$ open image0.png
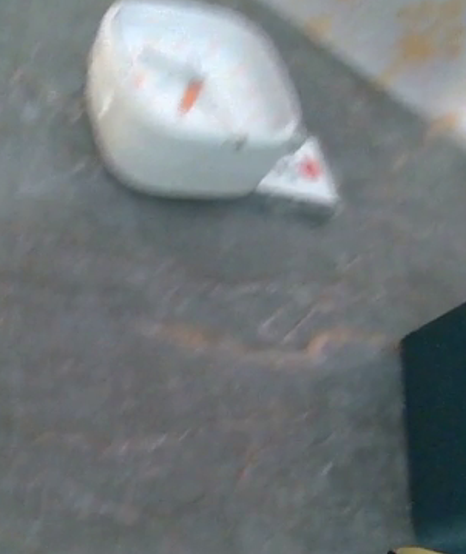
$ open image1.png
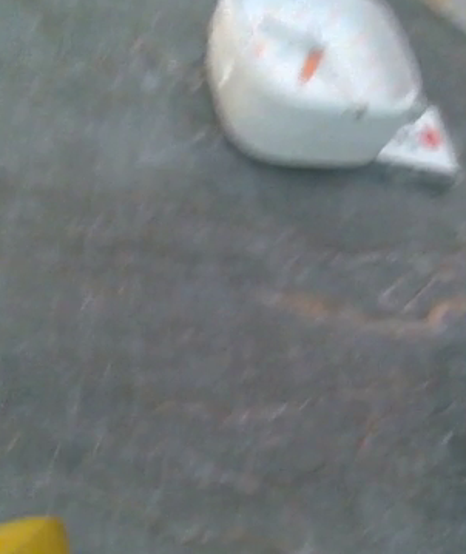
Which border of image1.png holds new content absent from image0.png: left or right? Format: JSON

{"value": "left"}

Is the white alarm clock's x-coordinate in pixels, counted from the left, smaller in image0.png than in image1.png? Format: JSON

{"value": "yes"}

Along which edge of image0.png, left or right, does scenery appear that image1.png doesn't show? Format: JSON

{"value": "right"}

